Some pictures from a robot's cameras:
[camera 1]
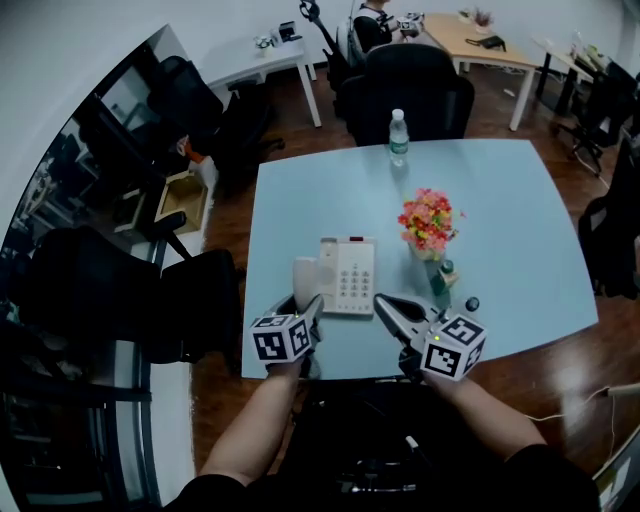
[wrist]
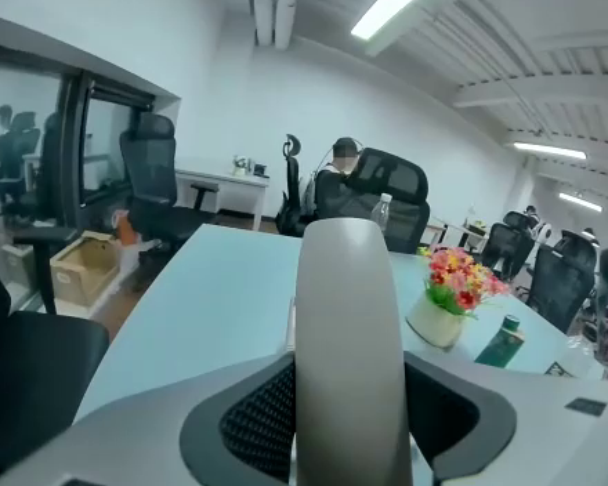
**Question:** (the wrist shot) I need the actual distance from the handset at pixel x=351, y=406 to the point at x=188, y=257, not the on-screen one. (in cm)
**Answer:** 51.3 centimeters

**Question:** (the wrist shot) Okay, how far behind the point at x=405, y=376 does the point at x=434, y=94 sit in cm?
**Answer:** 253.7 centimeters

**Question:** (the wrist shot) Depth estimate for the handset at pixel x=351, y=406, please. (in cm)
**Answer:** 7.4 centimeters

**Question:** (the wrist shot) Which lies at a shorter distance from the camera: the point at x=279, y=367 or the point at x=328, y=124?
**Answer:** The point at x=279, y=367

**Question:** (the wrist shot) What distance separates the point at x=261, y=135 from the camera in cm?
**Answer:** 258.1 centimeters

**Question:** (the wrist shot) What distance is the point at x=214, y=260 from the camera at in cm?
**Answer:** 50.7 centimeters

